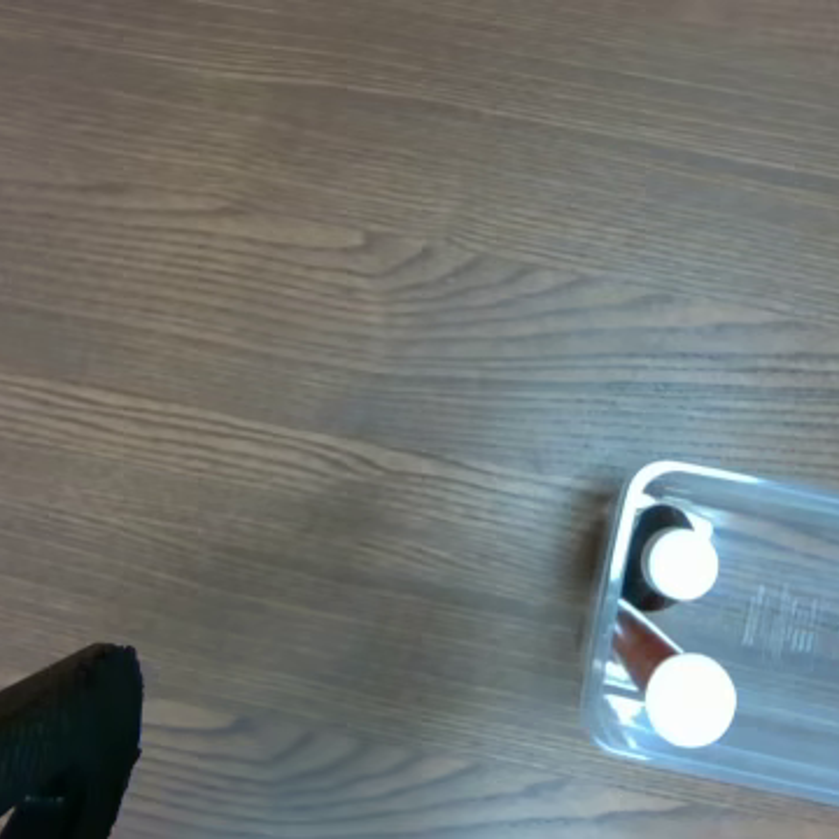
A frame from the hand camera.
From the end effector fingertips to the white cap at (691, 688) it is 21.6 centimeters.
